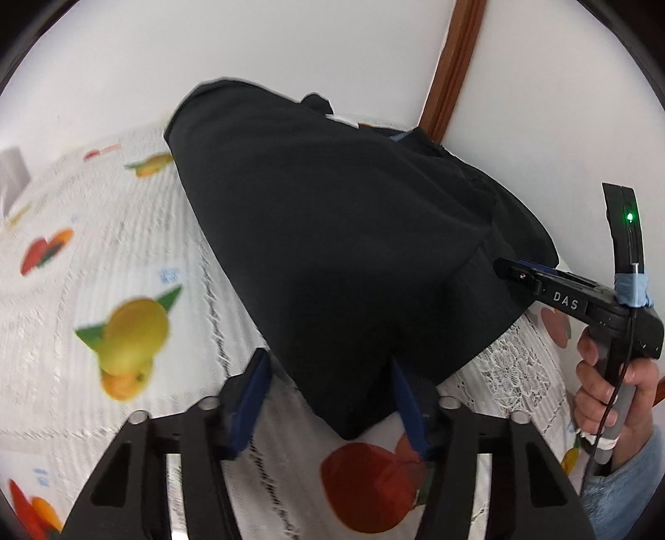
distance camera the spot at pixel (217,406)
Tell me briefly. Roughly 2.8 inches.
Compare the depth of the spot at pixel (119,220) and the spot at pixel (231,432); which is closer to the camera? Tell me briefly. The spot at pixel (231,432) is closer.
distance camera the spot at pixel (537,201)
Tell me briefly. Approximately 14.9 inches.
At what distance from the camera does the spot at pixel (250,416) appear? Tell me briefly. Looks like 3.1 inches.
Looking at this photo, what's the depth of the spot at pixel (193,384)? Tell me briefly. 4.1 inches from the camera.
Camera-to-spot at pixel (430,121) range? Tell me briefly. 20.4 inches from the camera.
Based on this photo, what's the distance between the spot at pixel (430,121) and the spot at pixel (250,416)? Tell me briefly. ~28.0 inches
